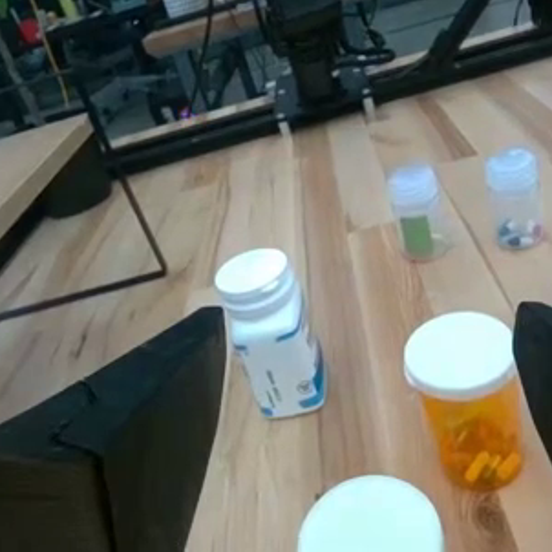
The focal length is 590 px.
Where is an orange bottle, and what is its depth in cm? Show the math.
Position in the image: (457, 357)
Edge pixels: (452, 313), (479, 488)
Apparent span = sqrt((479 - 452)**2 + (488 - 313)**2) = 177 px
Real span ~ 7.6 cm
Depth = focal length * real span / apparent span = 590 * 7.6 / 177 = 25.3 cm
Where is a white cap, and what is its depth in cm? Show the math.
Position in the image: (375, 516)
Edge pixels: (309, 513), (435, 513)
Apparent span = 435 - 309 = 126 px
Real span ~ 4.0 cm
Depth = focal length * real span / apparent span = 590 * 4.0 / 126 = 18.7 cm
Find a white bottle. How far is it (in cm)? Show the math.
Position in the image: (275, 342)
Edge pixels: (246, 252), (298, 414)
Apparent span = sqrt((298 - 246)**2 + (414 - 252)**2) = 170 px
Real span ~ 9.2 cm
Depth = focal length * real span / apparent span = 590 * 9.2 / 170 = 31.9 cm
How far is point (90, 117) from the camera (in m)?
0.441
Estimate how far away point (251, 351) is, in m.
0.297
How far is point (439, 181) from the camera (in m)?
0.511
